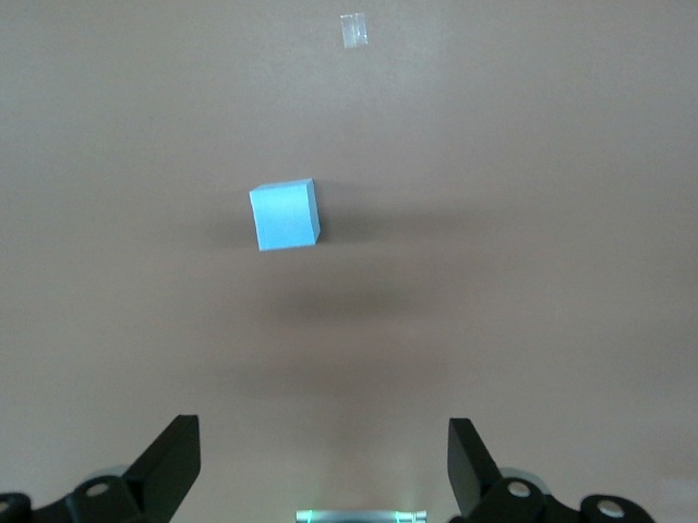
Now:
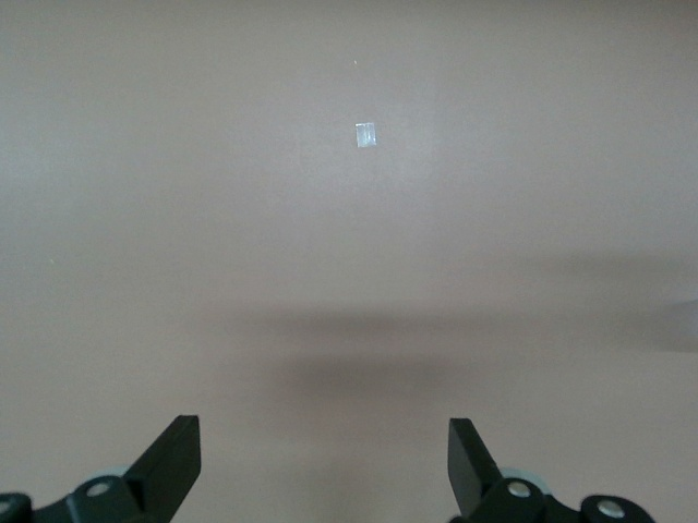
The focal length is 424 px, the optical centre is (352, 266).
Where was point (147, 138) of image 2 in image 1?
[67, 44]
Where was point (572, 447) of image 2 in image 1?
[586, 384]
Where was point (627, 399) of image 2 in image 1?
[649, 333]
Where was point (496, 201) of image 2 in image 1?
[517, 113]
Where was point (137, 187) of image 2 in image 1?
[66, 113]
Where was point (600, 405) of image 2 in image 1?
[619, 342]
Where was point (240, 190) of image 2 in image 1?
[199, 110]
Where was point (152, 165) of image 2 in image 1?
[80, 81]
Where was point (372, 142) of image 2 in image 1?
[362, 40]
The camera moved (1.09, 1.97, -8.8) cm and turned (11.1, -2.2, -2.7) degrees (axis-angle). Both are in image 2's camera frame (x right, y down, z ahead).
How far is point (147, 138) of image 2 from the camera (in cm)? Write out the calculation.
In image 1: (67, 44)
Lens distortion: small
With the camera's turn undone = (67, 44) rotated by (-11.1, 2.2, 2.7) degrees = (119, 133)
Shift in x = 119 - 147 = -28 px
Pixels from centre = 119 - 352 = -233 px
Depth = (focal length * move right - pixels from centre * move ahead) / shift = (424 * 1.09 - (-233) * (-8.8)) / (-28) = (462.16 - 2050.4) / (-28) = -1588.24 / (-28) = 56.7 cm
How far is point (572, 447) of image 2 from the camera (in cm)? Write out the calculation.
In image 1: (586, 384)
Lens distortion: small
With the camera's turn undone = (586, 384) rotated by (-11.1, 2.2, 2.7) degrees = (620, 496)
Shift in y = 496 - 447 = 49 px
Pixels from centre = 496 - 266 = 230 px
Depth = (focal length * move down - pixels from centre * move ahead) / shift = (424 * 1.97 - 230 * (-8.8)) / 49 = (835.28 - (-2024)) / 49 = 2859.28 / 49 = 58.4 cm
